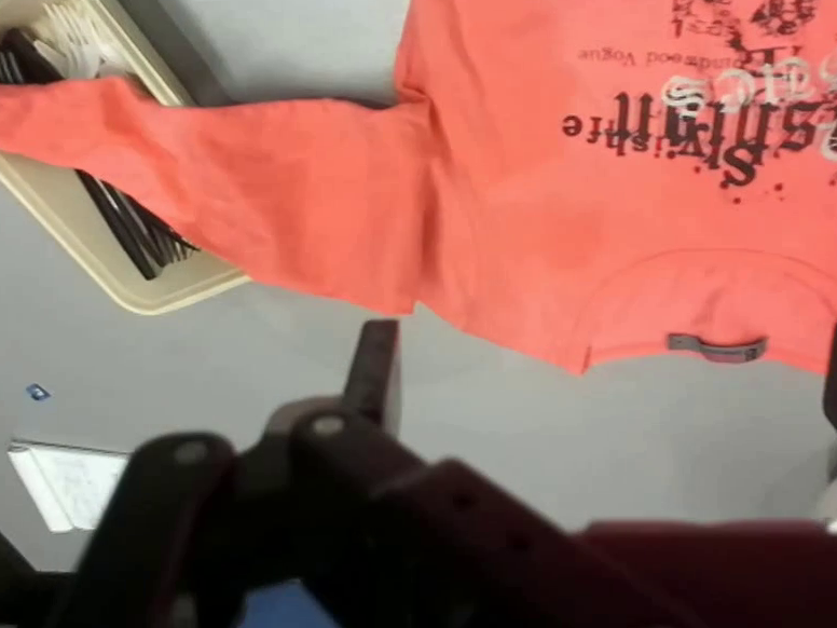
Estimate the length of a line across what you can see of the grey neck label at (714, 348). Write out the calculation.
Real size ≈ 6.4 cm
Opposite edges: (667, 346), (765, 352)
Size in the image = √((765 - 667)² + (352 - 346)²) = 98 px
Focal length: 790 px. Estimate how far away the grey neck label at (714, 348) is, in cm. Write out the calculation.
Distance = focal length · real size / size in the image = 790 · 6.4 / 98 = 51.6 cm
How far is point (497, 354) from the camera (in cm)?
60.2
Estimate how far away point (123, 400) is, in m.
0.732
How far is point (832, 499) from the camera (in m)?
0.569
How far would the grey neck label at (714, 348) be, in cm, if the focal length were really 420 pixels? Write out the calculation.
Distance = focal length · real size / size in the image = 420 · 6.4 / 98 = 27.4 cm
